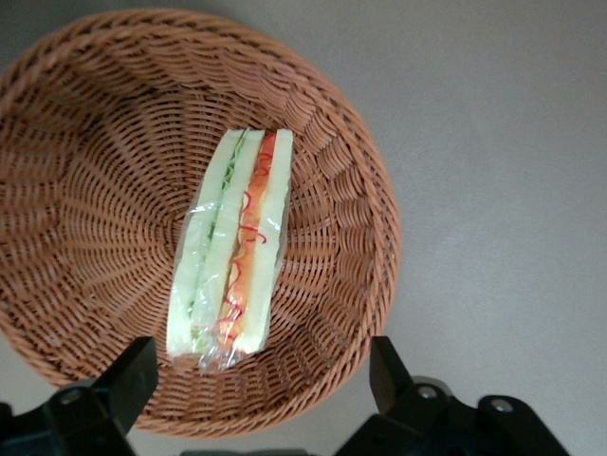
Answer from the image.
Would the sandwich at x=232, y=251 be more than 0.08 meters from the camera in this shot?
yes
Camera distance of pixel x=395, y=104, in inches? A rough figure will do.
10 inches
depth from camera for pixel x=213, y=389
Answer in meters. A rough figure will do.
0.30 meters
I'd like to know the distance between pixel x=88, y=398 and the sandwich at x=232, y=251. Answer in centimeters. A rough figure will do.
9 centimeters
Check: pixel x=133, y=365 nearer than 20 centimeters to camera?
yes
